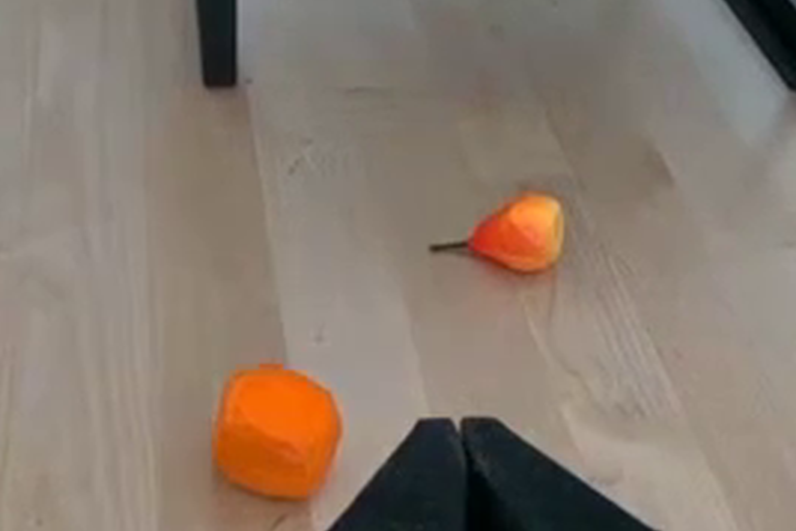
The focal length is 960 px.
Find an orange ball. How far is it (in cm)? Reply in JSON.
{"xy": [278, 419], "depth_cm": 28.7}
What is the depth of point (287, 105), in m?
0.44
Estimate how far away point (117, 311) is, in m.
0.35
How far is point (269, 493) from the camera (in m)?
0.30
